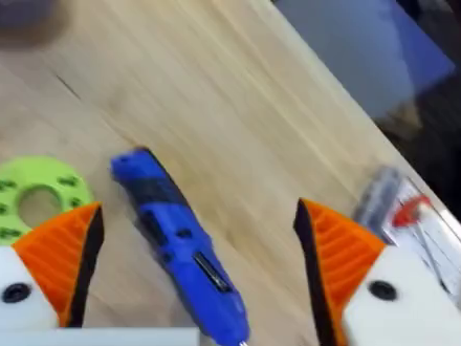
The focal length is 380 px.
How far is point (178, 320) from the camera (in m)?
0.367
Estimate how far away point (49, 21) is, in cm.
38.0
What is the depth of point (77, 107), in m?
0.372
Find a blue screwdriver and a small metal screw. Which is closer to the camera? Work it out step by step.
Blue screwdriver: at (180, 239), depth ≈ 34.3 cm
Small metal screw: at (17, 293), depth ≈ 11.9 cm
Compare the depths: 11.9 < 34.3
Closer to the camera: small metal screw
